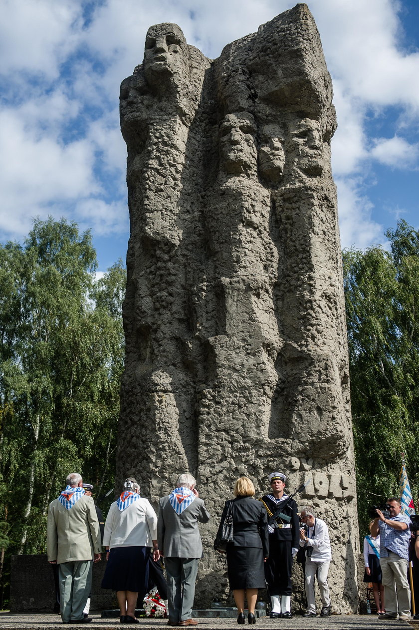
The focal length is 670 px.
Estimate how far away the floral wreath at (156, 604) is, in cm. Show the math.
Edge pixels: (155, 587), (155, 617)
True size ≈ 33.3 cm
Size in pixels = 617 - 587 = 30 px
Distance = focal length × true size / size in pixels = 670 × 33.3 / 30 = 743.7 cm
